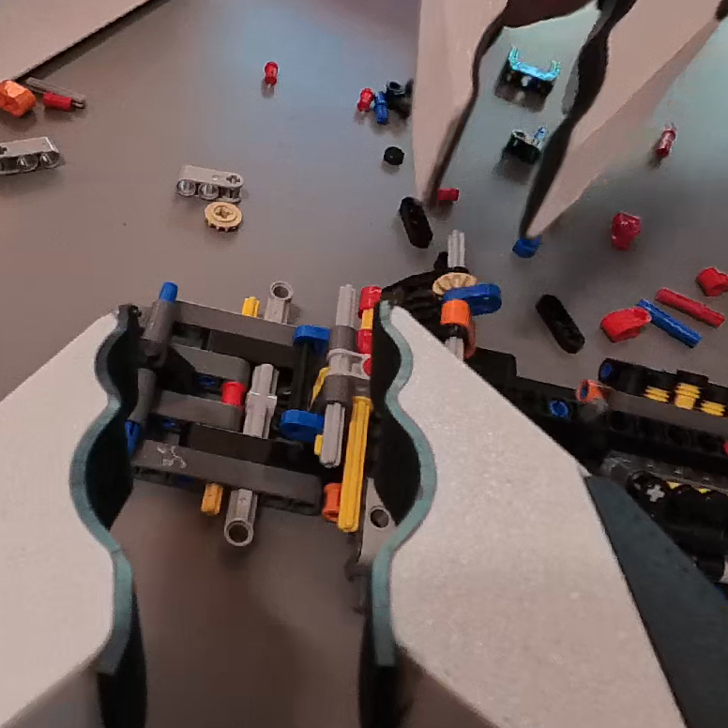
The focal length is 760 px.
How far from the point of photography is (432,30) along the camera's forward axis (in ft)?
0.65

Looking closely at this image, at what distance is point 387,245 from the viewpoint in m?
0.28

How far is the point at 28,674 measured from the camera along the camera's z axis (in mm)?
64

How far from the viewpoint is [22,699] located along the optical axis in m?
0.06

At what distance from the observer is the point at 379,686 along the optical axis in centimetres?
7.5
